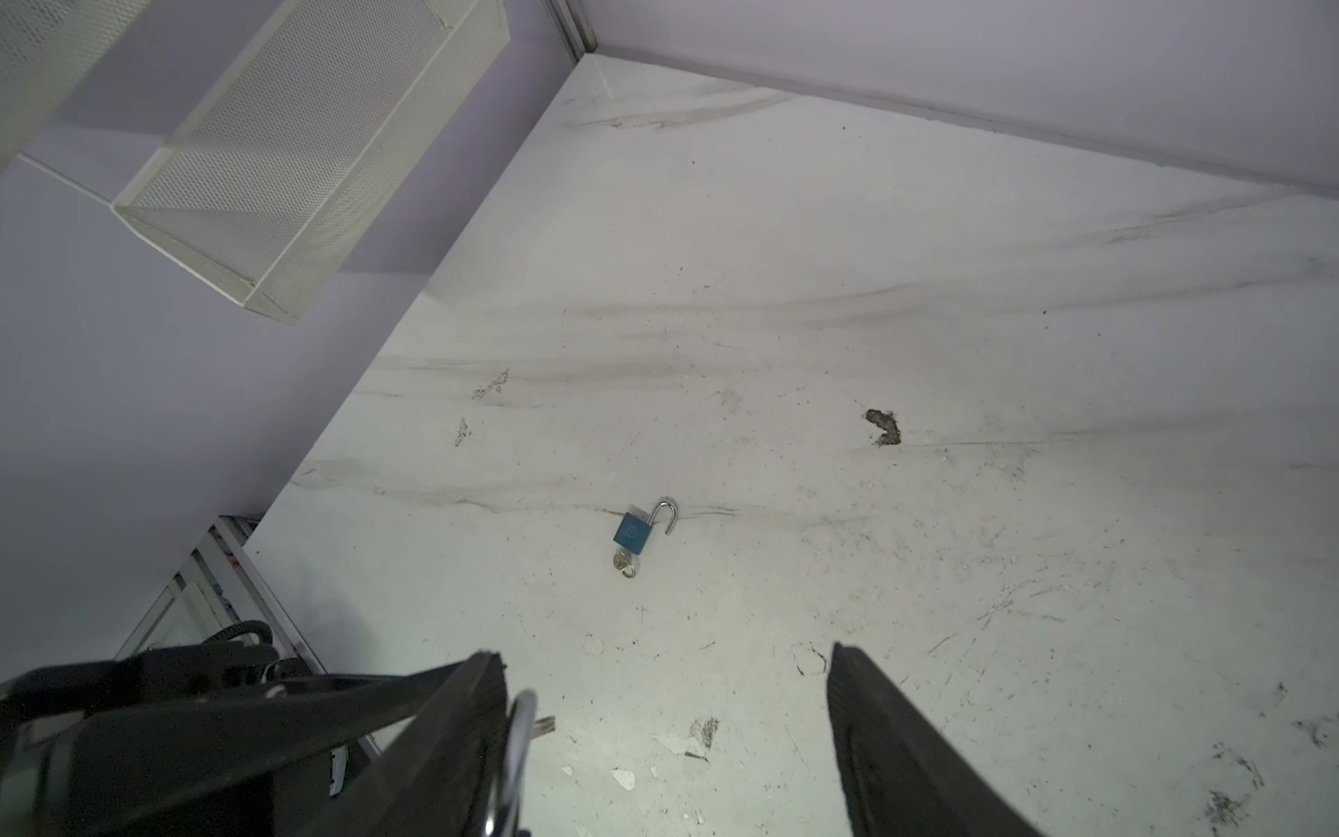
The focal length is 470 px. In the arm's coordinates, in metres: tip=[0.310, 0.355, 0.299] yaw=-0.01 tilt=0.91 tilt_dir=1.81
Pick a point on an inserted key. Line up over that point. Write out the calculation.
Inserted key: at (625, 563)
Going straight down, the gripper lands at: (776, 634)
Error right in the image ≈ -0.116 m
Error up in the image ≈ 0.049 m
Image right, in the arm's axes = (cos(yaw), sin(yaw)) = (cos(-0.01), sin(-0.01)) = (1.000, -0.010)
Image up, in the arm's axes = (-sin(yaw), cos(yaw)) = (0.010, 1.000)
Move = error right × image right + error up × image up = -0.116 × (1.000, -0.010) + 0.049 × (0.010, 1.000) = (-0.116, 0.050) m
Target = tip + move = (0.310, 0.355) + (-0.116, 0.050) = (0.194, 0.405) m
Length of the move = √((-0.116)² + 0.050²) = 0.126 m
Lined up already (within 0.02 m)? 0.126 ≥ 0.02, so no
